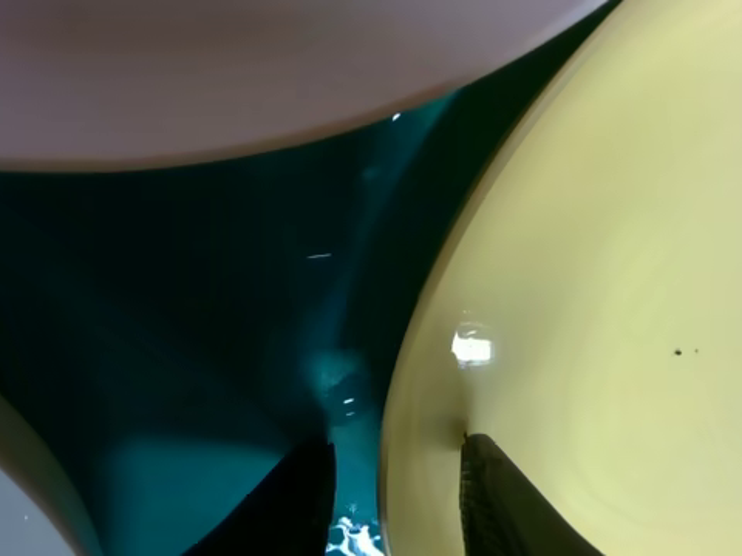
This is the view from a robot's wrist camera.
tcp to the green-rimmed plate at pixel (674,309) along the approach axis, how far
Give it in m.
0.017 m
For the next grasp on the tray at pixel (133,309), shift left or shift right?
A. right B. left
B.
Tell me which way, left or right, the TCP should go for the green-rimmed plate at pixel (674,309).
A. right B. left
A.
